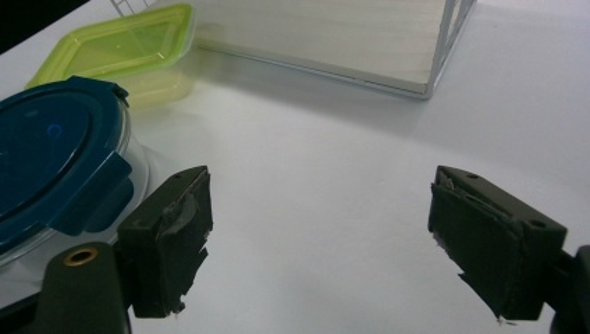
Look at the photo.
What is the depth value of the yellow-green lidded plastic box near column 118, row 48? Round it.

30 cm

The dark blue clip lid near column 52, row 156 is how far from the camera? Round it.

18 cm

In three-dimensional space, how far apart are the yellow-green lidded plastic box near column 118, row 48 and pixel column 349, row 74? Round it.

23 cm

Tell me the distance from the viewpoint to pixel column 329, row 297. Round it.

17 cm

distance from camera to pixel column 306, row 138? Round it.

24 cm

